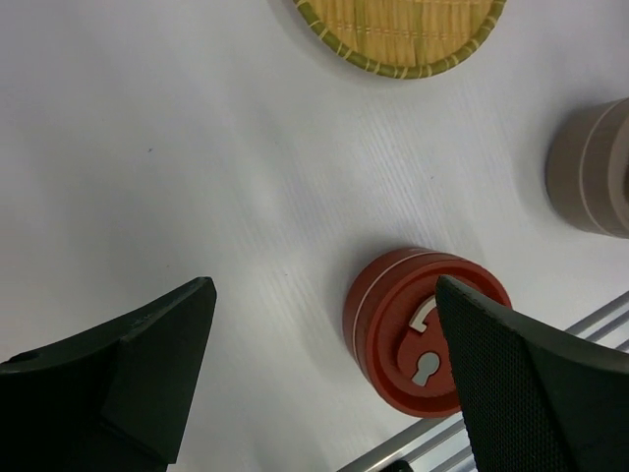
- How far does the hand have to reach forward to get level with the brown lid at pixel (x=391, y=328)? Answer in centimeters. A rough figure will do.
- I'd say 4 centimeters.
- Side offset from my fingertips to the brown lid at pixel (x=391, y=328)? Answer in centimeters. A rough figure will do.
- 5 centimeters right, approximately.
